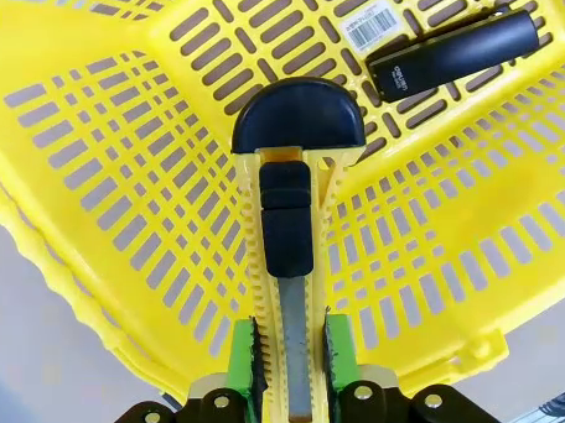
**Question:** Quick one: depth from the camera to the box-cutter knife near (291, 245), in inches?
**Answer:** About 5.1 inches.

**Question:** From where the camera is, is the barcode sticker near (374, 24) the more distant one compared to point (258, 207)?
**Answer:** Yes.

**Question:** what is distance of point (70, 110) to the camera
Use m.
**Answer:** About 0.207 metres.

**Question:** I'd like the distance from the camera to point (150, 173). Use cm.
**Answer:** About 24.2 centimetres.

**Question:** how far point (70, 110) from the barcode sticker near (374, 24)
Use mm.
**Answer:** About 210 millimetres.

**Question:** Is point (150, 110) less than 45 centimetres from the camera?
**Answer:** Yes.

